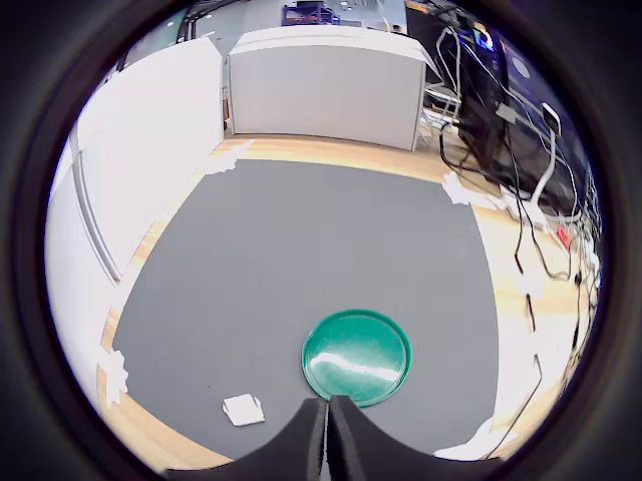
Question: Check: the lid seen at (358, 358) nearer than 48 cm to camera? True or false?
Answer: True.

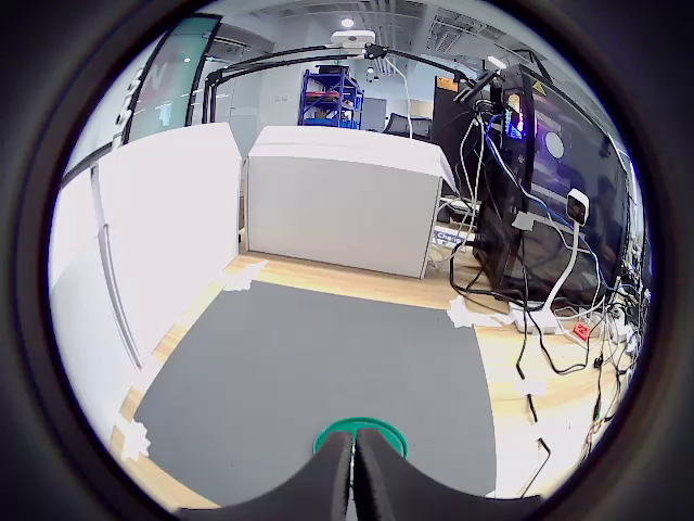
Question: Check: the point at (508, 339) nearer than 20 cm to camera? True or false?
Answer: False.

